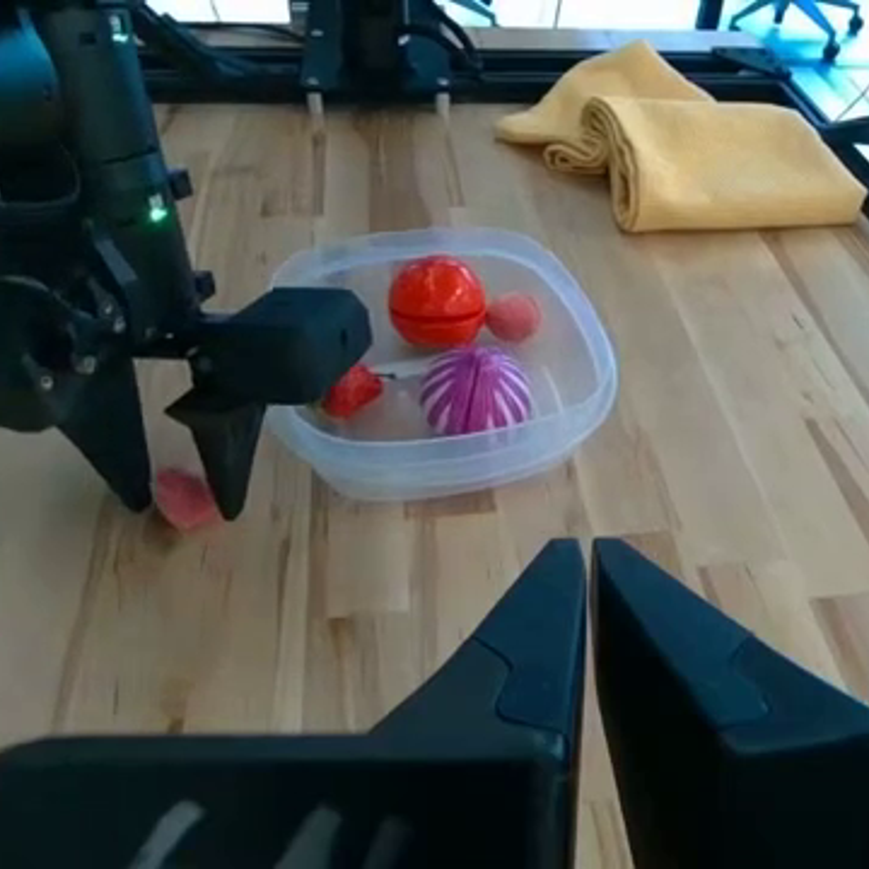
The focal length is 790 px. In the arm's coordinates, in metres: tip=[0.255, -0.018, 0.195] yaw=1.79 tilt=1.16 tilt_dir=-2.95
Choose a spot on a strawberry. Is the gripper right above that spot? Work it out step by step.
Strawberry: at (363, 394)
Going straight down, the gripper lands: below the image
Error right in the image ≈ -0.079 m
Error up in the image ≈ 0.232 m
Image right, in the arm's axes = (cos(yaw), sin(yaw)) = (cos(1.79), sin(1.79)) = (-0.217, 0.976)
Image up, in the arm's axes = (-sin(yaw), cos(yaw)) = (-0.976, -0.217)
Move = error right × image right + error up × image up = -0.079 × (-0.217, 0.976) + 0.232 × (-0.976, -0.217) = (-0.209, -0.127) m
Goal = tip + move = (0.255, -0.018) + (-0.209, -0.127) = (0.046, -0.145) m
Length of the move = √((-0.209)² + (-0.127)²) = 0.245 m
Lined up (within 0.02 m)? 0.245 ≥ 0.02, so no
